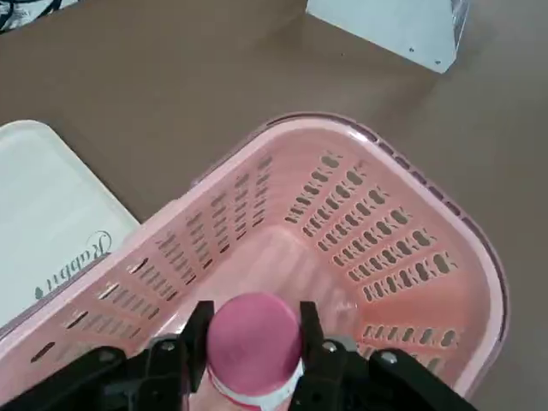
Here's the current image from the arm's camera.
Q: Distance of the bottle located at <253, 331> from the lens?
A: Approx. 0.132 m.
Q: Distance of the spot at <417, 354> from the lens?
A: Approx. 0.232 m.
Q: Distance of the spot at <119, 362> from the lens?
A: Approx. 0.103 m.
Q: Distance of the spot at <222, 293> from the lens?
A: Approx. 0.344 m.
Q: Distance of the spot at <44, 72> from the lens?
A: Approx. 0.406 m.
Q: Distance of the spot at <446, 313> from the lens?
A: Approx. 0.235 m.
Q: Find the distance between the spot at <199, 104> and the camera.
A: Approx. 0.424 m.
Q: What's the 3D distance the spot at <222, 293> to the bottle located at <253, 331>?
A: Approx. 0.220 m.
